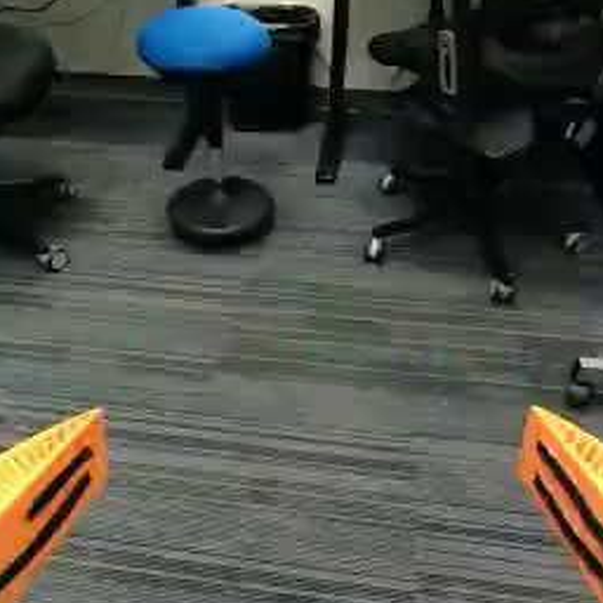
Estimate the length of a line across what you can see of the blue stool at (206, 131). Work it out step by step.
Actual size ≈ 62.0 cm
Edges: (203, 5), (210, 248)
Size in the image = √((210 − 203)² + (248 − 5)²) = 243 px
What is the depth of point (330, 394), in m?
1.263
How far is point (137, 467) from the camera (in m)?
1.119
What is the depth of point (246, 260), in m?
1.619
